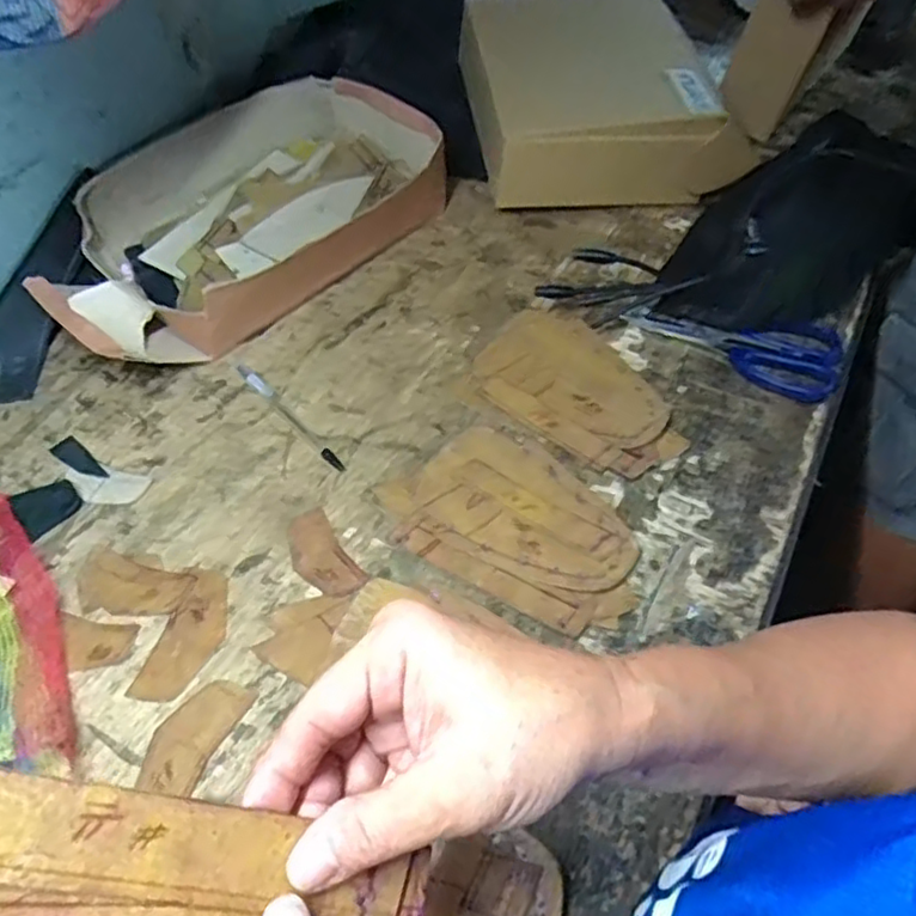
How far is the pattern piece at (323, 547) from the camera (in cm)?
51.1
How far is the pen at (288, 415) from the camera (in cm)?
58.4
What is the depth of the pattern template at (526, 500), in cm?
52.3
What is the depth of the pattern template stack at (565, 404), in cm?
58.7
